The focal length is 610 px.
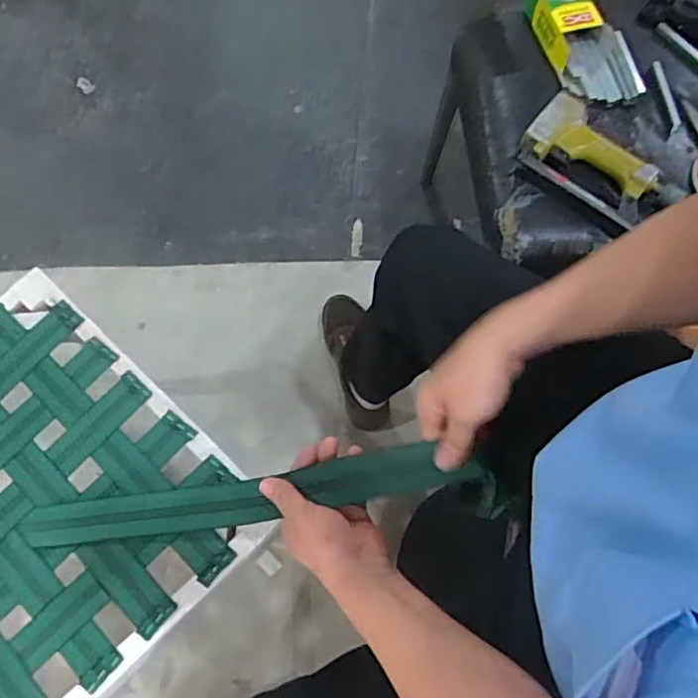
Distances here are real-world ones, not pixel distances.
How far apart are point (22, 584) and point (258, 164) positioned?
1.020 metres

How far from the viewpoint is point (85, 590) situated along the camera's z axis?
669 millimetres

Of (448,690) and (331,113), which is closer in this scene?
(448,690)

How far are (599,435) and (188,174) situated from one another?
118.4 centimetres

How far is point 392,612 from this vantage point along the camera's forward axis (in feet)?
1.637

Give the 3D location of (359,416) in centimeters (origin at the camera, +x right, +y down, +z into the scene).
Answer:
(2.0, 12.8, 115.2)

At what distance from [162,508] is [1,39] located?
1472 mm

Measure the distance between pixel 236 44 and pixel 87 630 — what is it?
1446 millimetres

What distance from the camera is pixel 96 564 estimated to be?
0.675 metres

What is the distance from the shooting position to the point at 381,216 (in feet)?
4.425

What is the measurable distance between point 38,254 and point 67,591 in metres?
0.873

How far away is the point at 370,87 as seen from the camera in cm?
144.5

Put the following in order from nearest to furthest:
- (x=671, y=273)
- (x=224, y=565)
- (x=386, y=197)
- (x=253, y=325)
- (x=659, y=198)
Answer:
(x=671, y=273)
(x=224, y=565)
(x=659, y=198)
(x=253, y=325)
(x=386, y=197)

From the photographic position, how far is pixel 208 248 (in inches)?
52.63

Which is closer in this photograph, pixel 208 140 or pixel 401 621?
pixel 401 621

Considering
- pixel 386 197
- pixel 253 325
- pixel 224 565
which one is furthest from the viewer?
pixel 386 197

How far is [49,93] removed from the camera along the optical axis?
1500mm

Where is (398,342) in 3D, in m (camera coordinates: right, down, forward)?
(0.060, -0.008, 0.751)

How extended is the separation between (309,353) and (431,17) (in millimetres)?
862

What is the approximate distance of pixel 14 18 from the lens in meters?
1.595

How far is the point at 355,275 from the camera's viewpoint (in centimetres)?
123.3

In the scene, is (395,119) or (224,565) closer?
(224,565)

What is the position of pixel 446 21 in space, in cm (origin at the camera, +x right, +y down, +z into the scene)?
(23.0, -77.1, 144.0)
